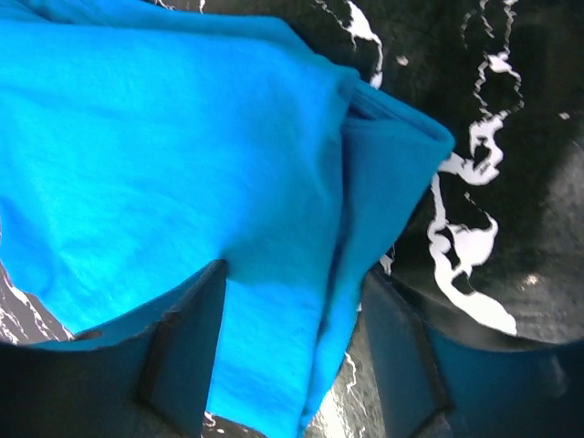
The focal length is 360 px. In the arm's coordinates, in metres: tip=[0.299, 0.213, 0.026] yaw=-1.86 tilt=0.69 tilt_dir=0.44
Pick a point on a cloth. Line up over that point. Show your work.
Cloth: at (173, 140)
Spot straight below the gripper: (291, 269)
Offset right in the image ~ -0.049 m
Offset up in the image ~ 0.051 m
Image right, in the arm's axes = (cos(yaw), sin(yaw)) = (cos(-1.86), sin(-1.86)) = (-0.285, -0.958)
Image up, in the arm's axes = (-sin(yaw), cos(yaw)) = (0.958, -0.285)
Move = offset right * image right + offset up * image up = -0.049 * (-0.285, -0.958) + 0.051 * (0.958, -0.285) = (0.063, 0.032) m
Target = tip + move = (0.299, 0.213) + (0.063, 0.032) = (0.362, 0.245) m
Distance to move = sqrt(0.063**2 + 0.032**2) = 0.071 m
Lined up to begin with (within 0.02 m)? 0.071 >= 0.02, so no
